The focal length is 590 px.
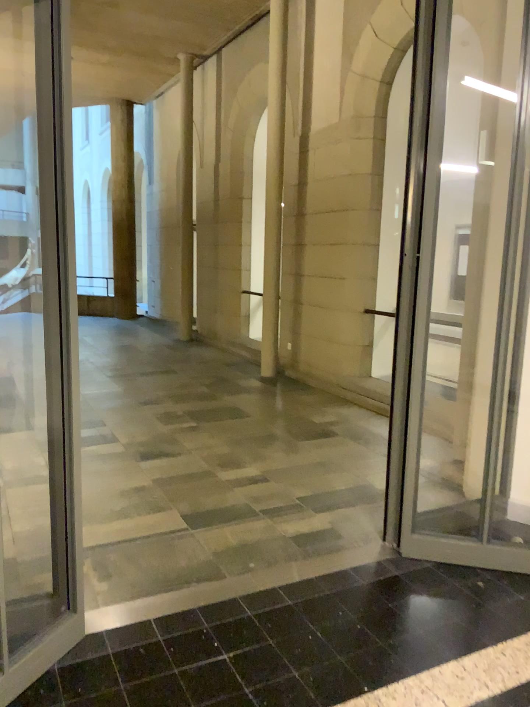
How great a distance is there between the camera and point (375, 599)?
2.69 metres

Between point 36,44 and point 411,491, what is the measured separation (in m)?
2.60

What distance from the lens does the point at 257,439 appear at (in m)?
4.90

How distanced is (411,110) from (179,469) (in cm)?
276

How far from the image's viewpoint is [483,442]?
9.57ft

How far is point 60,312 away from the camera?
213 centimetres

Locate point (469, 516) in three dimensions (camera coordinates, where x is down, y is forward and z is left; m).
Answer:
(0.95, 3.29, -1.15)

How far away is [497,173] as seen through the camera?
107 inches

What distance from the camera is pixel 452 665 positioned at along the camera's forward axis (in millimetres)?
2268

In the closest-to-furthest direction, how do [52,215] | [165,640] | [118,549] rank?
[52,215]
[165,640]
[118,549]

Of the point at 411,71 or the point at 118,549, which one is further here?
the point at 118,549

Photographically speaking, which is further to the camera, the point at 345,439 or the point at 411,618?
the point at 345,439

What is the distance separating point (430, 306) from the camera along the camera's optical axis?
9.40 feet

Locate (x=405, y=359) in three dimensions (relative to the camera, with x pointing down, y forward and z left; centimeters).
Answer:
(7, 304, -73)

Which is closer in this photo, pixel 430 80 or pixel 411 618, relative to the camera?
pixel 411 618

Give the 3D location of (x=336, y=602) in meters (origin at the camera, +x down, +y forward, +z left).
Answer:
(1.16, 2.66, -0.33)

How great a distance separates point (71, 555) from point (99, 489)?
58.1 inches

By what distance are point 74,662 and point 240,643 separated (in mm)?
635

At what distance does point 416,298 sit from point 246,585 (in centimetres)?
161

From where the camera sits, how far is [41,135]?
207 cm

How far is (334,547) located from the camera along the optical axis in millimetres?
3178

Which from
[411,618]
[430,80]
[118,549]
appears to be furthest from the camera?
[118,549]

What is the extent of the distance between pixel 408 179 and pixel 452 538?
1838 mm
